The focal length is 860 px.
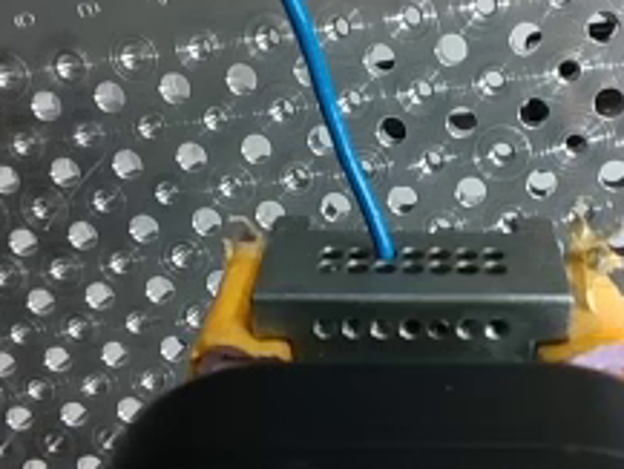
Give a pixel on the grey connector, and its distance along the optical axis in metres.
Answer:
(404,266), 0.119 metres

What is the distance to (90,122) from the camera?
0.27 meters

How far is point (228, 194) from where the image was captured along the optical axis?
26.6 centimetres

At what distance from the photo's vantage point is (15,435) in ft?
1.00

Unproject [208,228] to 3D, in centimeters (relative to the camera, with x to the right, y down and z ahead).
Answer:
(-3.1, -0.2, 27.1)

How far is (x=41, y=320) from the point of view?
291mm

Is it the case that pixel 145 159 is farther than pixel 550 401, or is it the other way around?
pixel 145 159

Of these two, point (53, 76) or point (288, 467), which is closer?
point (288, 467)

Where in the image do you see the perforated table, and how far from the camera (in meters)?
[15, 225], 0.284 meters

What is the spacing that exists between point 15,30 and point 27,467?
14.4 cm

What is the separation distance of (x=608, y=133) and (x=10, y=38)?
0.579 feet

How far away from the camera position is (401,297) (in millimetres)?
113

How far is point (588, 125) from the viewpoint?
24.1 cm

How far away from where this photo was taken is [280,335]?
118 millimetres

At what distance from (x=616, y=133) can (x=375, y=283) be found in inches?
6.08

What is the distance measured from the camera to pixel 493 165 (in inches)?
9.73

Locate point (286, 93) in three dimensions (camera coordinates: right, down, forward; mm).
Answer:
(-7, -41, 252)

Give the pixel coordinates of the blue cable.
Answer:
(309,53)

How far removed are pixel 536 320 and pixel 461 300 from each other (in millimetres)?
10

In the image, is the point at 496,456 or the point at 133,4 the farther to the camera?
the point at 133,4
